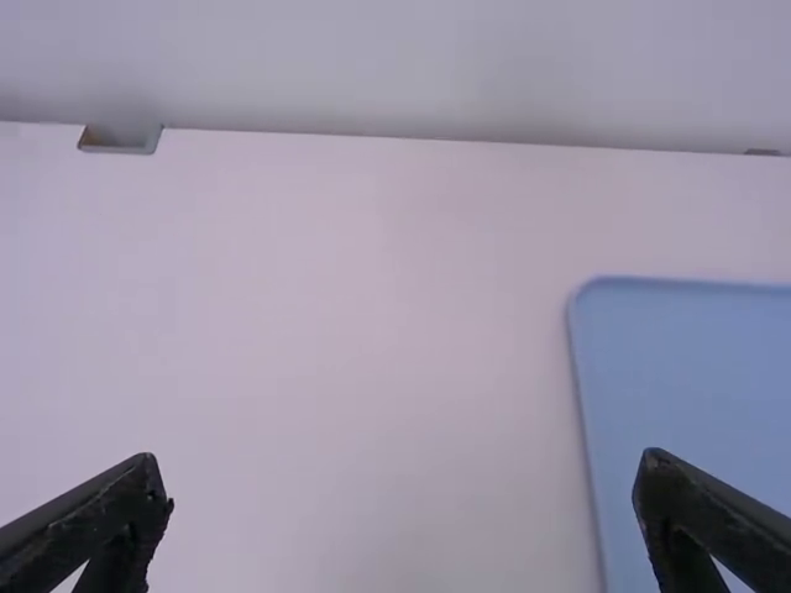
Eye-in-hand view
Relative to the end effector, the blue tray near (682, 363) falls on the right.
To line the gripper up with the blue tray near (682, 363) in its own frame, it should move 19.3 cm to the right and 10.8 cm down.
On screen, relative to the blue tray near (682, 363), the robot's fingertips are lower.
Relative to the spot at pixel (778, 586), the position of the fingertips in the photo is higher.
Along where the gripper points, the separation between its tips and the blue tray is 20.7 cm.
